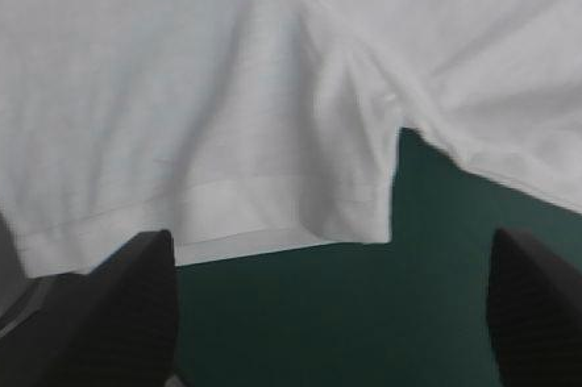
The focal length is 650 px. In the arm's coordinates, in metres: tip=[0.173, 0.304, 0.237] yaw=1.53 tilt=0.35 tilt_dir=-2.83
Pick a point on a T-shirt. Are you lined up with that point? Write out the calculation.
T-shirt: at (203, 15)
Going straight down, the gripper lands at: (365, 177)
Error right in the image ≈ -0.072 m
Error up in the image ≈ 0.065 m
Image right, in the arm's axes = (cos(yaw), sin(yaw)) = (cos(1.53), sin(1.53)) = (0.041, 0.999)
Image up, in the arm's axes = (-sin(yaw), cos(yaw)) = (-0.999, 0.041)
Move = error right * image right + error up * image up = -0.072 * (0.041, 0.999) + 0.065 * (-0.999, 0.041) = (-0.068, -0.069) m
Target = tip + move = (0.173, 0.304) + (-0.068, -0.069) = (0.105, 0.235) m
Length of the move = sqrt((-0.068)^2 + (-0.069)^2) = 0.097 m
Lined up (within 0.02 m)? 0.097 >= 0.02, so no
